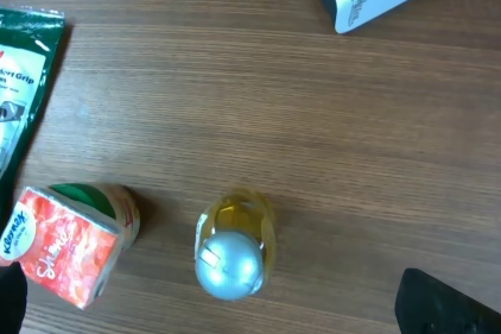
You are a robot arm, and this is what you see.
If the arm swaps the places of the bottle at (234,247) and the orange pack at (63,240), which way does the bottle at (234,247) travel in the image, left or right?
Left
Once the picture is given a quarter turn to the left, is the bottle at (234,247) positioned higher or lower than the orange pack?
Higher
